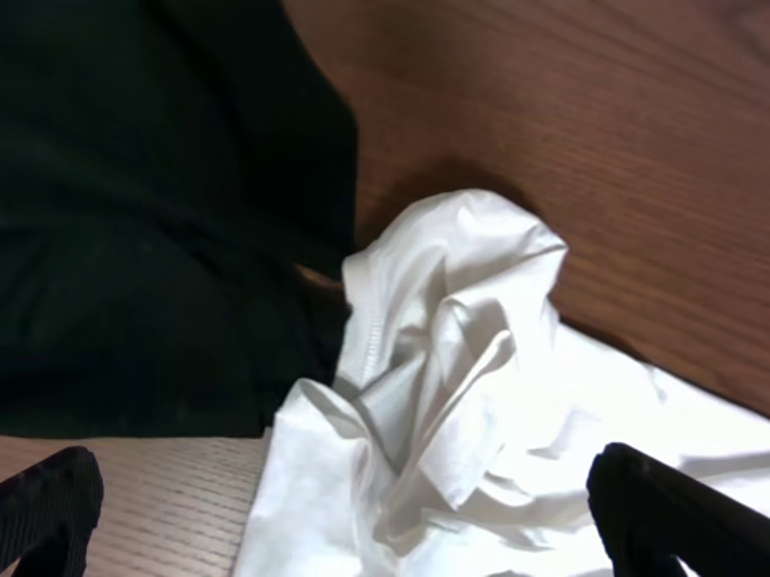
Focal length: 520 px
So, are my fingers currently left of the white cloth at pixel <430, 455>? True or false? true
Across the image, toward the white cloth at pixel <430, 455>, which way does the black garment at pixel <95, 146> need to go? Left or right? right
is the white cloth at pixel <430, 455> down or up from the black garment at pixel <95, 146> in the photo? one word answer down
